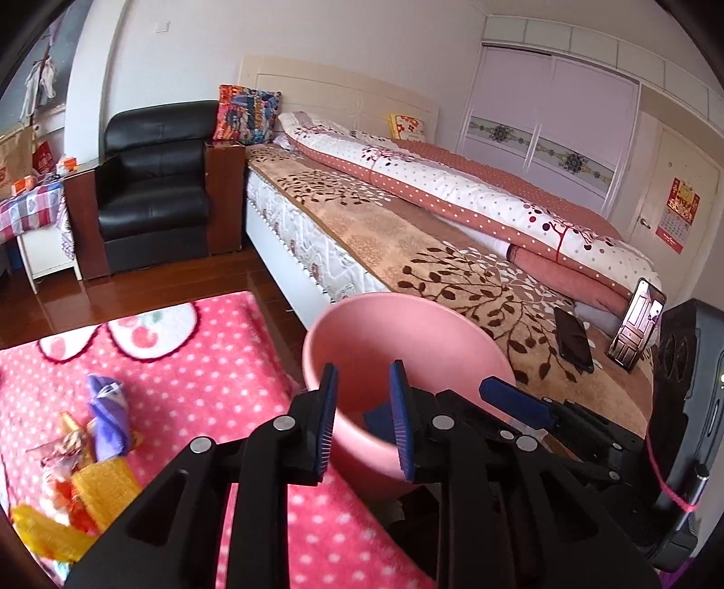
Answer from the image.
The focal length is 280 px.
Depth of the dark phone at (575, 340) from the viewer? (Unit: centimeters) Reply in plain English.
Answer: The estimated depth of the dark phone at (575, 340) from the camera is 35.9 centimeters.
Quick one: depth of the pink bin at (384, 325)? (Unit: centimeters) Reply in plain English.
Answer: The distance between the lens and the pink bin at (384, 325) is 35.7 centimeters.
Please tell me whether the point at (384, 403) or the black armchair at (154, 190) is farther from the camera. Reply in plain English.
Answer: Of the pair the point at (384, 403) and the black armchair at (154, 190), the one farther out is the black armchair at (154, 190).
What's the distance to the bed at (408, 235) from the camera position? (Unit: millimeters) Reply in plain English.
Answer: The bed at (408, 235) lies at roughly 571 millimeters from the camera.
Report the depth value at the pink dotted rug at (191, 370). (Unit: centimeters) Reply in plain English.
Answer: The pink dotted rug at (191, 370) appears at a camera distance of 22.7 centimeters.
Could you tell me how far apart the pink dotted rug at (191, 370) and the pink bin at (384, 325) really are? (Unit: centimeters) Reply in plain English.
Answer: In the real scene, the pink dotted rug at (191, 370) and the pink bin at (384, 325) are separated by 23.6 centimeters, point to point.
